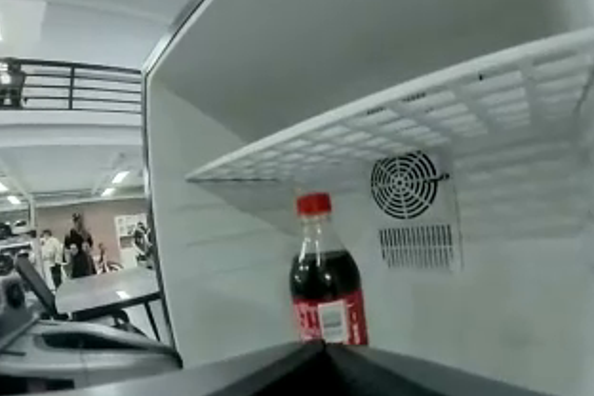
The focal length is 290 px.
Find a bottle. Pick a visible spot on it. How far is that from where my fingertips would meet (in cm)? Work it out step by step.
Where the fingertips would meet: pixel (320, 340), depth ~ 10.7 cm
Bottle: pixel (328, 278), depth ~ 22.5 cm
Ahead = object depth - fingertip depth = 22.5 - 10.7 = 11.8 cm
Right of the fingertips ~ -0.1 cm
Down from the fingertips ~ 0.6 cm
Distance = sqrt(ahead**2 + right**2 + down**2) = sqrt(11.8**2 + (-0.1)**2 + 0.6**2) = 11.8 cm
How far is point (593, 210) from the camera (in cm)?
17.3
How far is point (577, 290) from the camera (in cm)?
21.5
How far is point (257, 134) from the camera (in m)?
0.378
